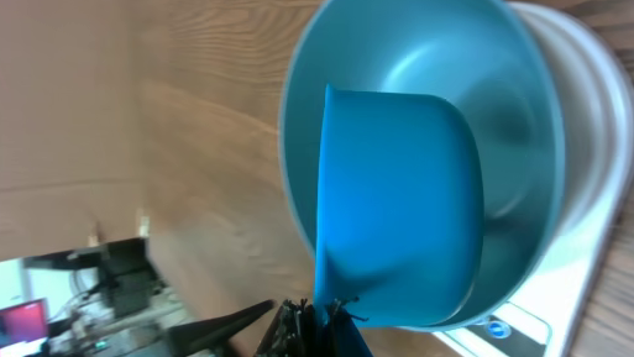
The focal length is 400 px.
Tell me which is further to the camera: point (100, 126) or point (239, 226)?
point (100, 126)

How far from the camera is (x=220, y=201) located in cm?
59.0

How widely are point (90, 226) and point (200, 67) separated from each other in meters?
0.521

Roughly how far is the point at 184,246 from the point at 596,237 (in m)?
0.675

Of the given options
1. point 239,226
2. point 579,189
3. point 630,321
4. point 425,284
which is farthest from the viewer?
point 239,226

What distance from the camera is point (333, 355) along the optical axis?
0.069m

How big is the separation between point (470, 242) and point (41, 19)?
850mm

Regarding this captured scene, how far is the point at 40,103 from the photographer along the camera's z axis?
0.747 m

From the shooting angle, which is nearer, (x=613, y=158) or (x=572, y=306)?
(x=613, y=158)

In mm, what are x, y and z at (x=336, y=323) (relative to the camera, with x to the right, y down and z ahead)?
(4, 29, 80)

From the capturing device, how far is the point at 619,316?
205 mm

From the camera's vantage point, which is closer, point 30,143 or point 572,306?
point 572,306

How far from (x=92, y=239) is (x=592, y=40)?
3.209 feet

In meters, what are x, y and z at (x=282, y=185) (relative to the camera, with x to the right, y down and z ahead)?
(-0.038, 0.008, 0.451)

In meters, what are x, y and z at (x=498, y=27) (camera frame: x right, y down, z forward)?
(0.085, -0.071, 0.185)

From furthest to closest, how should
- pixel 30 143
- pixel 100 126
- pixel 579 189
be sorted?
pixel 100 126 > pixel 30 143 > pixel 579 189

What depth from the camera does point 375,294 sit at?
0.100 m

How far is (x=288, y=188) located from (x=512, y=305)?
0.151 metres

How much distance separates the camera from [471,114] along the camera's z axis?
0.221 m

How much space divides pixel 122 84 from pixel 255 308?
0.687 m

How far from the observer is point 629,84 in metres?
0.185

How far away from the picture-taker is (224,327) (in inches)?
11.72

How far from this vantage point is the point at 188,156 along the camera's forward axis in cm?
66.8
